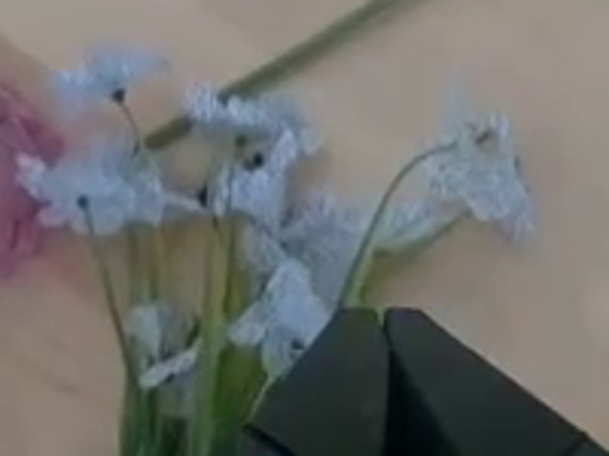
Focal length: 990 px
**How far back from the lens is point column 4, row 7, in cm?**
31.4 cm

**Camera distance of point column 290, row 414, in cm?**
7.7 cm

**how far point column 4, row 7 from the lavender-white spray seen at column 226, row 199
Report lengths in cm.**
11.1 cm

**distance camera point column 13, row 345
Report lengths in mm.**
297 mm

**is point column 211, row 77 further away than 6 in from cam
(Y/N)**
Y

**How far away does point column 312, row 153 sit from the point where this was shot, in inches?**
11.4 in

